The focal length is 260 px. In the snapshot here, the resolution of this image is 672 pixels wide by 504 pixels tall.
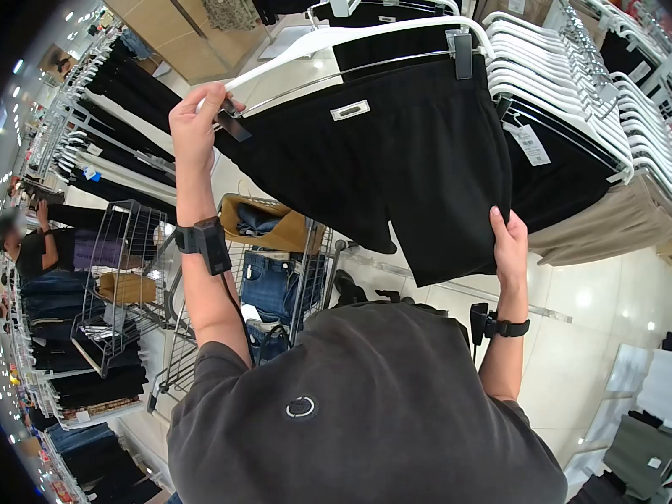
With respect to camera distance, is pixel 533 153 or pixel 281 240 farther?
pixel 281 240

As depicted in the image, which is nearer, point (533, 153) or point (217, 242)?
point (217, 242)

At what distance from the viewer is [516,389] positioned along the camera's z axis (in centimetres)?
31.5

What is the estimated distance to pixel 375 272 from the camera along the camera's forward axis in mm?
1442

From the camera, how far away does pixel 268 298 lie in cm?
93.4

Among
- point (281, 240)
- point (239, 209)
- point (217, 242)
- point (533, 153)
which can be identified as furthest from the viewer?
point (239, 209)

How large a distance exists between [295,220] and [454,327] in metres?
0.512

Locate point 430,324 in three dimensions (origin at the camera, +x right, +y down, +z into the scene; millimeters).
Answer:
(156, 121, 399)

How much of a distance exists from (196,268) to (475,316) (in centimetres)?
41.6

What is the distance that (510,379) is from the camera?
1.036ft

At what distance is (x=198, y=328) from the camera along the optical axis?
31.8 cm

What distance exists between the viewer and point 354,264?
152.3 cm

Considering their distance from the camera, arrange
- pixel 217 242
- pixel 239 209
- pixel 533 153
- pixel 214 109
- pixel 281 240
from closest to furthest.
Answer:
pixel 214 109
pixel 217 242
pixel 533 153
pixel 281 240
pixel 239 209

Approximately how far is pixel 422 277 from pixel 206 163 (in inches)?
21.04

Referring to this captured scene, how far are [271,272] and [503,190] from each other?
818mm

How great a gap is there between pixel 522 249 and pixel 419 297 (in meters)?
1.168

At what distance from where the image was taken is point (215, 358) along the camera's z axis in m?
0.260

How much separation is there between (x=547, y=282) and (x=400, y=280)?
104.4 centimetres

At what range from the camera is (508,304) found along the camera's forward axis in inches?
12.86

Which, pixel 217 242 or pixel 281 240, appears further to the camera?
pixel 281 240

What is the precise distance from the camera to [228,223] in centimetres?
83.2

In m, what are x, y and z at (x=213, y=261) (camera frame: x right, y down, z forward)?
(-0.148, 0.010, 0.286)

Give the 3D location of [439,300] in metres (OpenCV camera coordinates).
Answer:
(0.580, 0.271, 1.353)
